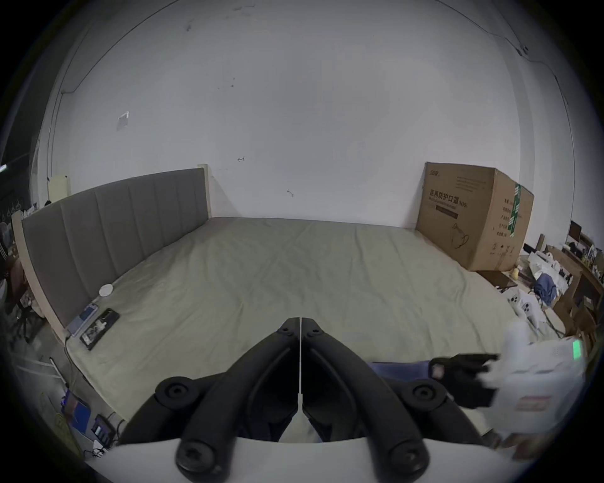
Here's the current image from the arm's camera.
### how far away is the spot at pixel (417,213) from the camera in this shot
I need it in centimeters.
~110.2 centimeters

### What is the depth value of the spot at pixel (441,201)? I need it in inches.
~33.1 inches

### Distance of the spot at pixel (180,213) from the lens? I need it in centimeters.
~82.4 centimeters

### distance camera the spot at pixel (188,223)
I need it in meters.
~0.899 meters

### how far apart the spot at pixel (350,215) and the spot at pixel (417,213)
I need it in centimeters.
~51.0 centimeters

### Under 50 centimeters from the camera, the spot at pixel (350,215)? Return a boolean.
false

